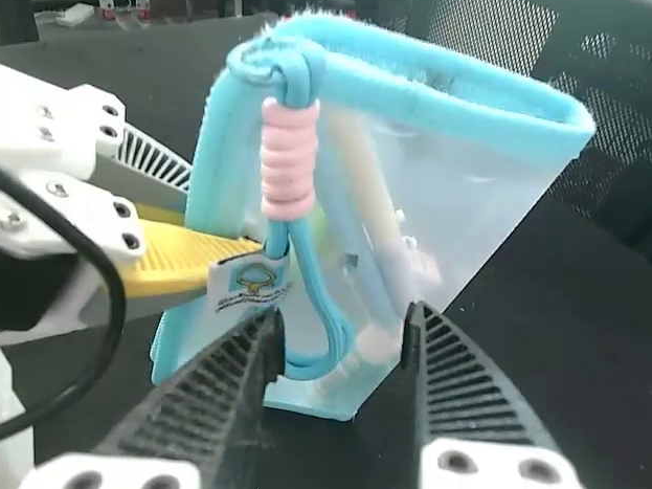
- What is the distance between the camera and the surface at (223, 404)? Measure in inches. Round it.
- 4 in
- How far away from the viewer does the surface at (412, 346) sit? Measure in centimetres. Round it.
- 12 cm
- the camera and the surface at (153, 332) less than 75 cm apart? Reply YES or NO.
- YES
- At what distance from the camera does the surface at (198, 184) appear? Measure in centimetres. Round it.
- 16 cm
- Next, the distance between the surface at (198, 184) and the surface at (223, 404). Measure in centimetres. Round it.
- 9 cm
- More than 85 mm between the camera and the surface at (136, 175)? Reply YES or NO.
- YES
